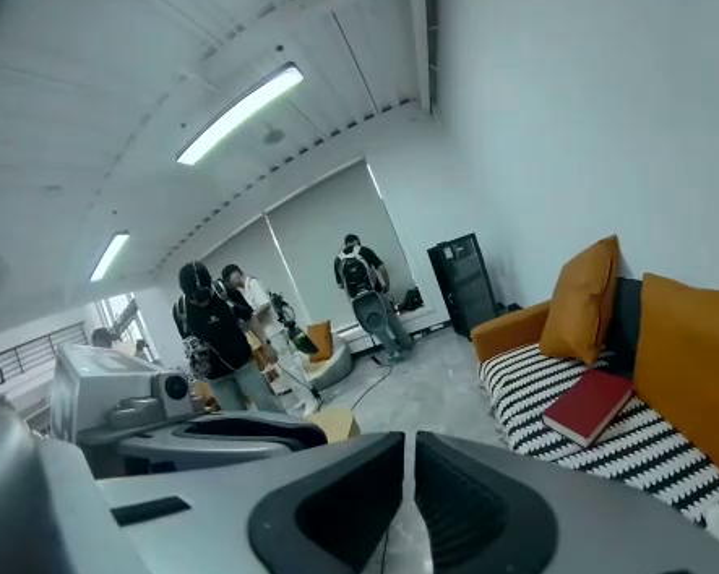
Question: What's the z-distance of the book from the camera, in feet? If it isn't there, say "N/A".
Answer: 1.5ft.

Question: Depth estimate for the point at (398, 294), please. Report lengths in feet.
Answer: 11.0ft.

